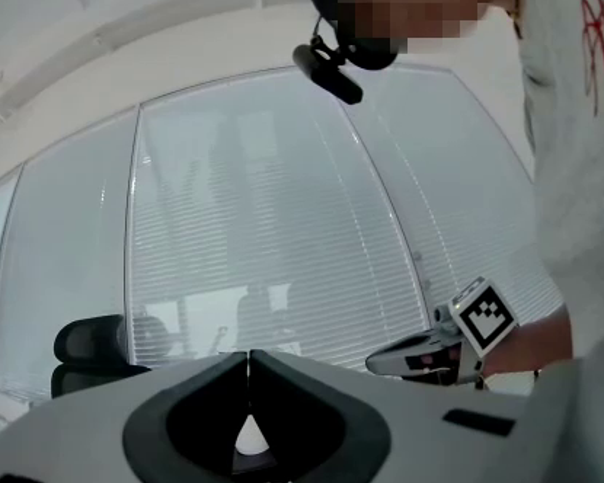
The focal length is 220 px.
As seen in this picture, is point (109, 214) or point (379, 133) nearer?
point (109, 214)

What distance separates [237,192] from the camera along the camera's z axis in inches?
33.41

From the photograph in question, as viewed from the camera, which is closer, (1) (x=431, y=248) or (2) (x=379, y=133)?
(1) (x=431, y=248)

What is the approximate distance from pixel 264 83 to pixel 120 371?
1.507 metres

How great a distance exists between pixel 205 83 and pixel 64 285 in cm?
133.3

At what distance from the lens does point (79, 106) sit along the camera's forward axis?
2.860 feet

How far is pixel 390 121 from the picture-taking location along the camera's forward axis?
1085 millimetres

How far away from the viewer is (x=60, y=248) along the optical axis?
25.63 inches

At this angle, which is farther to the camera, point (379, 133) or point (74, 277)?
point (379, 133)

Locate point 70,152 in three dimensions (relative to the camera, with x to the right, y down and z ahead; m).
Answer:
(-1.374, -0.592, 0.832)

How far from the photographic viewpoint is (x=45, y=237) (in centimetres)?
65.0

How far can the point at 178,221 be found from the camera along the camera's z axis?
2.552 ft

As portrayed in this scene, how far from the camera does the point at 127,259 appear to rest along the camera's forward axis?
0.695 m

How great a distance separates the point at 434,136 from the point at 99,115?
2.039 metres

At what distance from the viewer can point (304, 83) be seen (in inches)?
44.26

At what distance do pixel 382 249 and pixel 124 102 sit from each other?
1.696 metres

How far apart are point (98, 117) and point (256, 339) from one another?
1.686m

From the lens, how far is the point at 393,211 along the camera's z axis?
0.904 m

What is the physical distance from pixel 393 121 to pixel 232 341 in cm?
127.5

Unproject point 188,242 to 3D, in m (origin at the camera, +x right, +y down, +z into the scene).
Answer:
(-0.428, 0.000, 0.758)

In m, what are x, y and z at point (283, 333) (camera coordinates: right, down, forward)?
(-0.055, 0.310, 0.701)
